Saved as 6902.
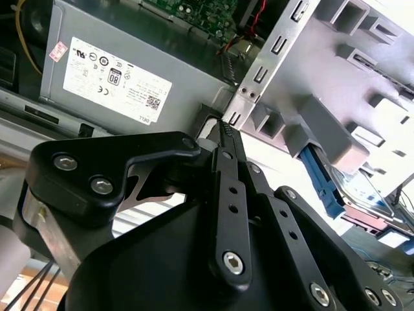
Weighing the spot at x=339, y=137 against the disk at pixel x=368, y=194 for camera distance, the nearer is the spot at x=339, y=137.
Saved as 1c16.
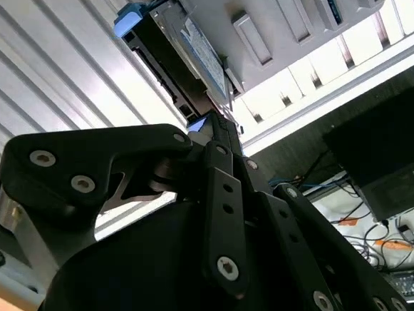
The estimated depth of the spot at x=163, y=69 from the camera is 6.6 inches.
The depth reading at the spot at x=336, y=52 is 12.2 inches.
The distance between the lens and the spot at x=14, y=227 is 3.2 inches.
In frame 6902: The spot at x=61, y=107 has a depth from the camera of 8.2 inches.
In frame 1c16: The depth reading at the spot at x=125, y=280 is 2.4 inches.
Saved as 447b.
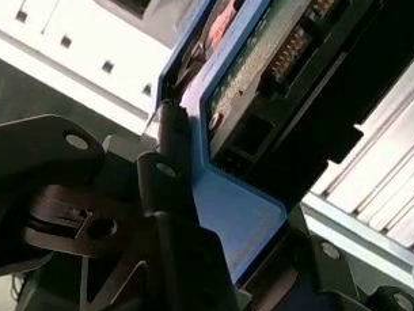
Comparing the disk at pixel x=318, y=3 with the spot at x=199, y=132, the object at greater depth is the spot at x=199, y=132.
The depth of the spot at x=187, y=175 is 5.0 inches.
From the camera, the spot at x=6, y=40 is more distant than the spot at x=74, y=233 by 13.3 inches.
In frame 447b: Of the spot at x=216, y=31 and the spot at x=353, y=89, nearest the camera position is the spot at x=353, y=89.
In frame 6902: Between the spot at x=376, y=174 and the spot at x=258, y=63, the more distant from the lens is the spot at x=376, y=174.
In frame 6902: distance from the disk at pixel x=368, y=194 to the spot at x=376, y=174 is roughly 5.9 inches
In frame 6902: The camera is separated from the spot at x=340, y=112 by 14.2 inches.
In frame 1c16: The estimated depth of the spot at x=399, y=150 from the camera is 39.2 inches.
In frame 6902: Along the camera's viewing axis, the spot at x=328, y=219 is 19.1 inches out.
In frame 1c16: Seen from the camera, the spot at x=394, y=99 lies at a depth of 46.2 inches.
